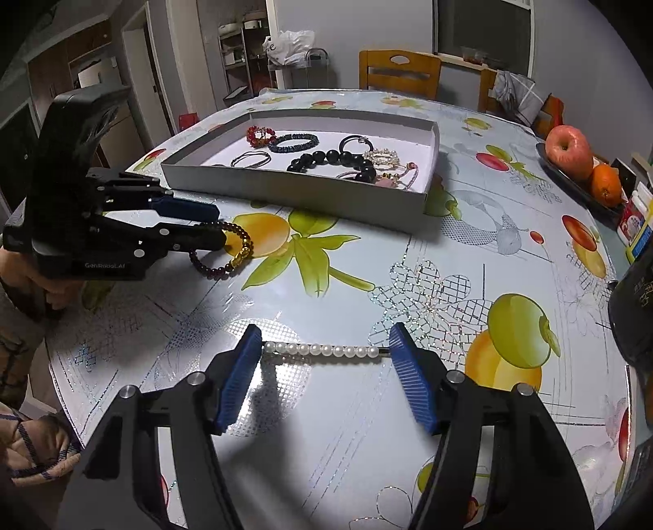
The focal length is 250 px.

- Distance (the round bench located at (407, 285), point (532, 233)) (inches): 6.0
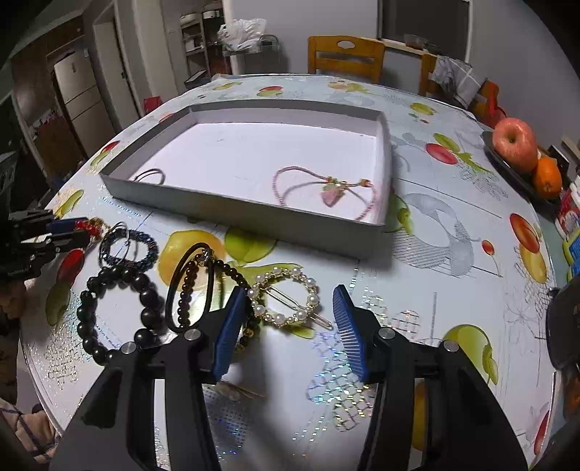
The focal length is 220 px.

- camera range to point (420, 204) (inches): 6.9
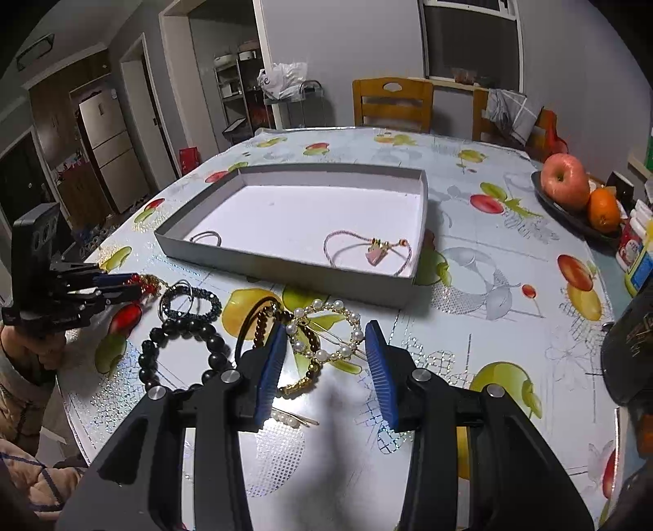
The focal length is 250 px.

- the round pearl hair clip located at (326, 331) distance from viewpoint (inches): 7.2
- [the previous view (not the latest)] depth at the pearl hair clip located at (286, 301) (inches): 5.1
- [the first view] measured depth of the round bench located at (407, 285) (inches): 5.9
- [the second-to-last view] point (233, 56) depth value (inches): 44.3
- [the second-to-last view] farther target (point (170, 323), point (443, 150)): point (443, 150)
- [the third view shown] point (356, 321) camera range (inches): 5.2
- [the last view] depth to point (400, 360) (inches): 3.5
